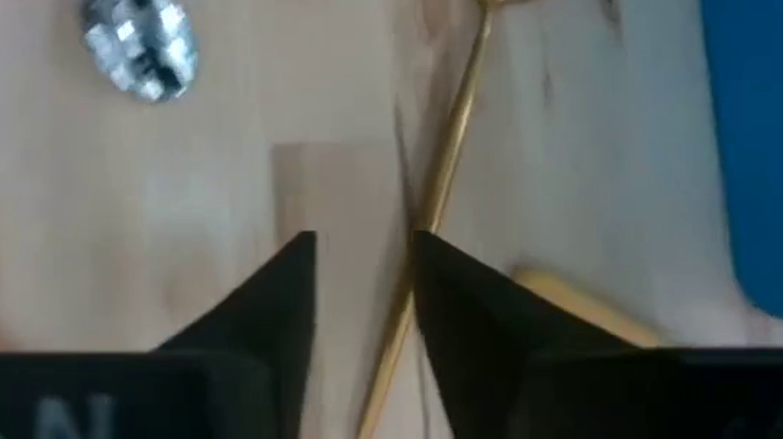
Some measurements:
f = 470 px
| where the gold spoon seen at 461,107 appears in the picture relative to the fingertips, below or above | Above |
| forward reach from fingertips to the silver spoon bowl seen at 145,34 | 6.1 cm |
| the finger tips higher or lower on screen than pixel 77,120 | Lower |
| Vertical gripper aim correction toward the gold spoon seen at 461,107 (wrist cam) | Up |
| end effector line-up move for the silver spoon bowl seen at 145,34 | Left by 7.0 cm / up by 4.4 cm |
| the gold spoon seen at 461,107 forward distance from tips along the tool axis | 6.4 cm |
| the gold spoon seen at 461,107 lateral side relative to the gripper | Right |
